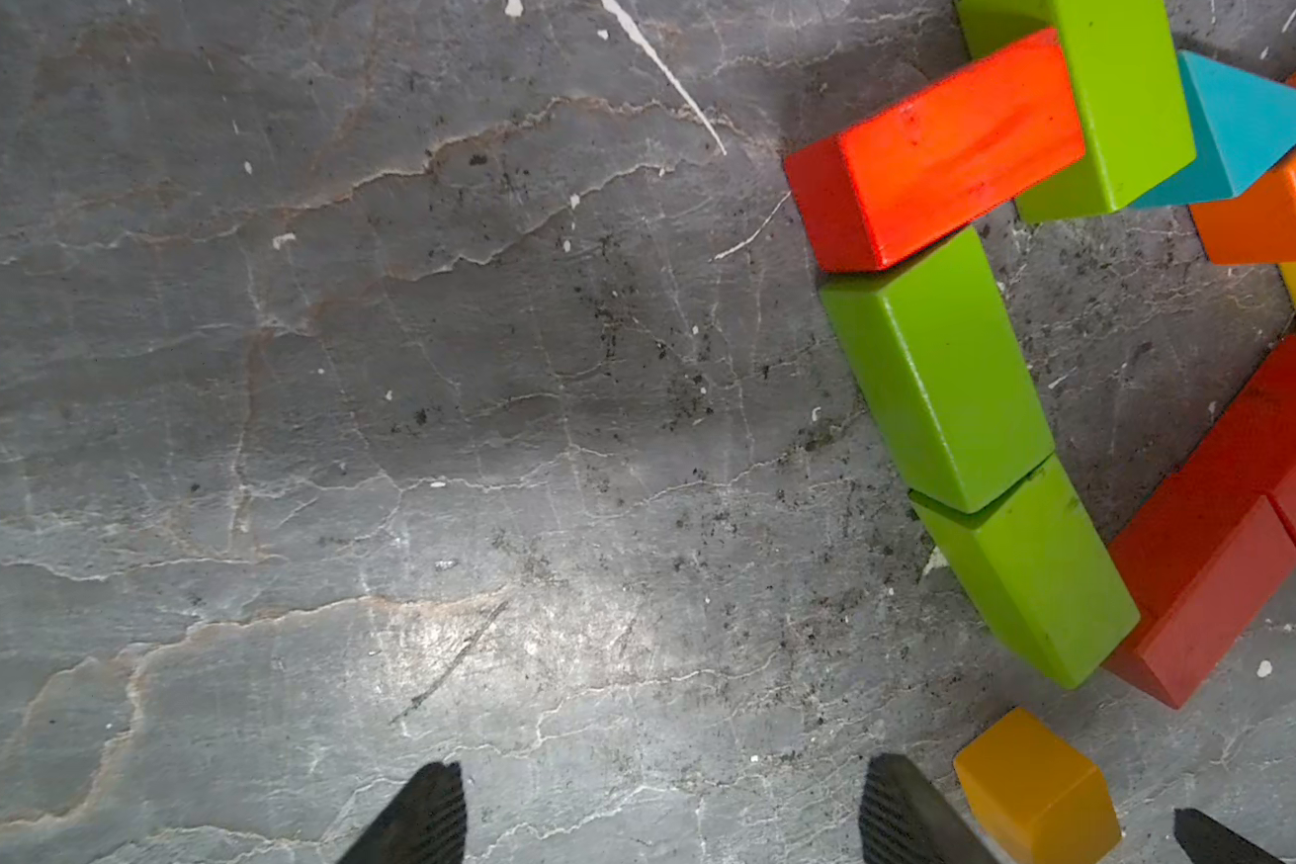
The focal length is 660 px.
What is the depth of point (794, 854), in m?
0.204
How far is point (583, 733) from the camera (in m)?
0.178
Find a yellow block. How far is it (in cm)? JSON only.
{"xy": [1031, 783], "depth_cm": 19.6}
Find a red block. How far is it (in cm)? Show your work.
Pixel: (965, 144)
Edges: (912, 97), (974, 218)
Size in the image = sqrt((974 - 912)**2 + (218 - 97)**2) = 136 px
True size ~ 2.9 cm
Depth = focal length * true size / size in the image = 660 * 2.9 / 136 = 14.1 cm
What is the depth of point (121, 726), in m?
0.148
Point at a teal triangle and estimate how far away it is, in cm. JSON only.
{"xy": [1254, 116], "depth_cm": 16.8}
